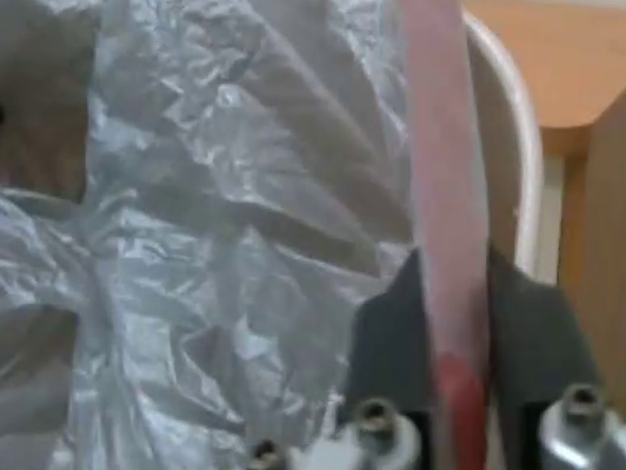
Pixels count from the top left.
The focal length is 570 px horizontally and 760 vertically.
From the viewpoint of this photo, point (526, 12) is 56.0 centimeters away.
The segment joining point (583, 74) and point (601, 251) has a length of 9.7 centimeters.
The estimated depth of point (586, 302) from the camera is 37.2 centimeters.
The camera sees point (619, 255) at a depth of 42.5 centimeters.
